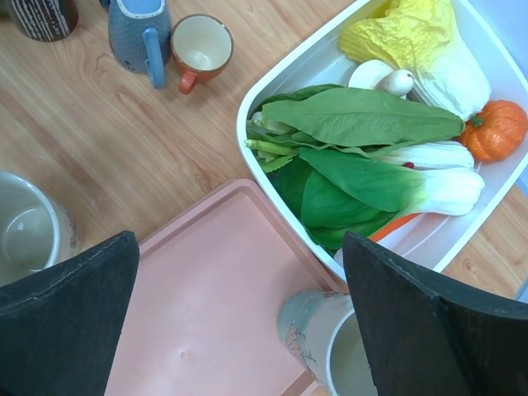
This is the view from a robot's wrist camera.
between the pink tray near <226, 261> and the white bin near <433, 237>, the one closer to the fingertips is the pink tray.
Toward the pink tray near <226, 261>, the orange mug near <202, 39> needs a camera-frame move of 2 cm right, 24 cm down and 2 cm forward.
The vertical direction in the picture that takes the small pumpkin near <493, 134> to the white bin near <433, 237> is down.
